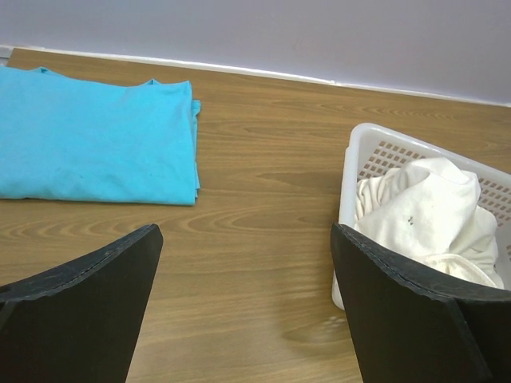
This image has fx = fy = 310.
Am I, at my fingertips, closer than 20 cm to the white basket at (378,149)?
nope
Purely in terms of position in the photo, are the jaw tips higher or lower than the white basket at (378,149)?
lower
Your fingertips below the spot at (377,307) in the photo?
nope
